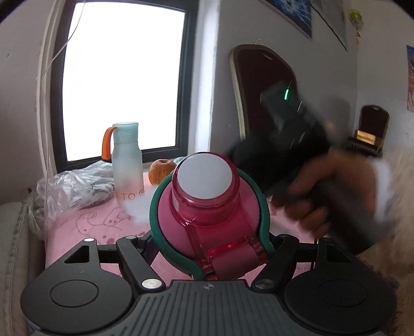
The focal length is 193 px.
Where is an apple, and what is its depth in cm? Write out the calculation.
Position in the image: (162, 168)
Edge pixels: (148, 180), (169, 159)
Apparent size = √((169 − 148)² + (180 − 159)²) = 30 px
Actual size ≈ 7.2 cm
Distance = focal length × actual size / apparent size = 193 × 7.2 / 30 = 46.3 cm
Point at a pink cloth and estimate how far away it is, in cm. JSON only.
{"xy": [96, 222], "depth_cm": 30.2}
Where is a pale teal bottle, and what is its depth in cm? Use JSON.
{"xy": [127, 160], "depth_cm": 34.3}
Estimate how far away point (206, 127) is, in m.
0.638
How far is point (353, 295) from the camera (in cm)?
4.3
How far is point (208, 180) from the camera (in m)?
0.094
